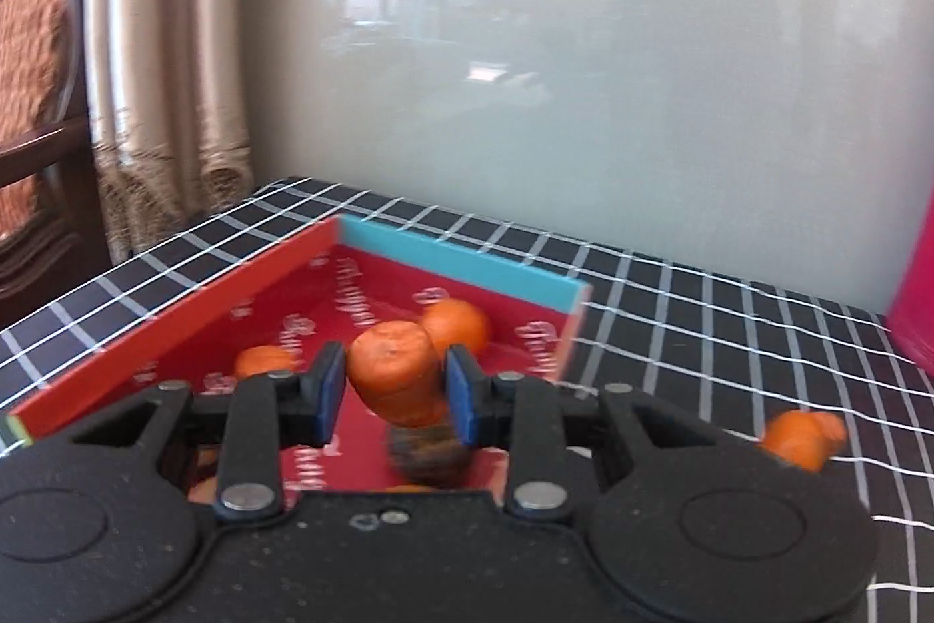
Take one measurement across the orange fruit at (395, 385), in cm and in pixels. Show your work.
Actual span ≈ 2.9 cm
Edge pixels: (386, 322), (401, 425)
Span in the image = √((401 − 386)² + (425 − 322)²) = 104 px
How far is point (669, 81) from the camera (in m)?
0.367
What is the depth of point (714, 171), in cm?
37.2
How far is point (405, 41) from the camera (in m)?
0.481
